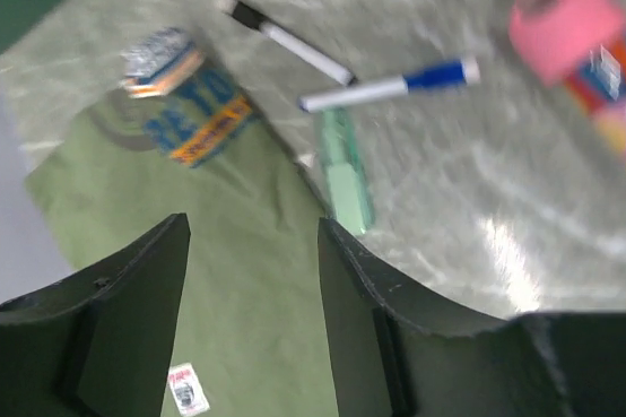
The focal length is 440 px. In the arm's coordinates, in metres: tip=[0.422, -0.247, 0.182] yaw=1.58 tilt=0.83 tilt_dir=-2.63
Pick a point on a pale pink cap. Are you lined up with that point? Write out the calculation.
Pale pink cap: at (564, 16)
Where the gripper would land, going straight down: (381, 163)
Error right in the image ~ 0.091 m
Error up in the image ~ 0.081 m
Image right, in the arm's axes = (cos(yaw), sin(yaw)) = (cos(1.58), sin(1.58)) = (-0.009, 1.000)
Image up, in the arm's axes = (-sin(yaw), cos(yaw)) = (-1.000, -0.009)
Move = error right * image right + error up * image up = 0.091 * (-0.009, 1.000) + 0.081 * (-1.000, -0.009) = (-0.082, 0.090) m
Goal = tip + move = (0.422, -0.247) + (-0.082, 0.090) = (0.340, -0.157) m
Length of the move = sqrt((-0.082)**2 + 0.090**2) = 0.122 m
Lined up (within 0.02 m)? 0.122 >= 0.02, so no
